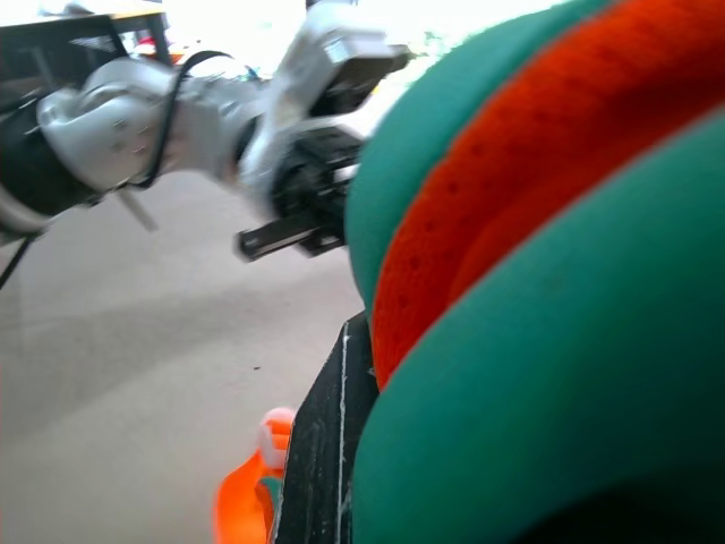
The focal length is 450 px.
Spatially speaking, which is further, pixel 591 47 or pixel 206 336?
pixel 206 336

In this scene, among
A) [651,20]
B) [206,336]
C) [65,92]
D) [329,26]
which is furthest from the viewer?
[206,336]

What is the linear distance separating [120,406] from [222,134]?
198 mm

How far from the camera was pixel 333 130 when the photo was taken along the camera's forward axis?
217 millimetres

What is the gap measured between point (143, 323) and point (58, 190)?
0.145 meters

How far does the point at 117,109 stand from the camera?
0.242m

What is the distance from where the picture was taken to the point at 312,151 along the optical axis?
20.5cm

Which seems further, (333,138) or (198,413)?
(198,413)

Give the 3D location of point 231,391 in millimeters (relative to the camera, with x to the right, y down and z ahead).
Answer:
(-87, 84, 312)

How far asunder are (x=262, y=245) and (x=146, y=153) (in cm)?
11.2

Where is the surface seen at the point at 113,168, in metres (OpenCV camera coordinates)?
(-0.141, -0.060, 0.257)

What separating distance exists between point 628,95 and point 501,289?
3.3cm

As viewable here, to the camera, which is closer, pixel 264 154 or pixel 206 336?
pixel 264 154

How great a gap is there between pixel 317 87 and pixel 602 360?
0.540 ft

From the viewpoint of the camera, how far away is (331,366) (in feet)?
0.261

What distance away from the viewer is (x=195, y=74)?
0.822ft

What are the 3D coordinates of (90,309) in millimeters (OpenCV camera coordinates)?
(-231, 33, 385)

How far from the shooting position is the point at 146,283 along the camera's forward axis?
412mm

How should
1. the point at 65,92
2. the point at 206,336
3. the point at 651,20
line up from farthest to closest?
the point at 206,336, the point at 65,92, the point at 651,20

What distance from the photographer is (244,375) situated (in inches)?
12.75

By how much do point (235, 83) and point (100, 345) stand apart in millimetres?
234

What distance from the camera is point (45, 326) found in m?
0.368

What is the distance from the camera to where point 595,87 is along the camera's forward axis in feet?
0.203
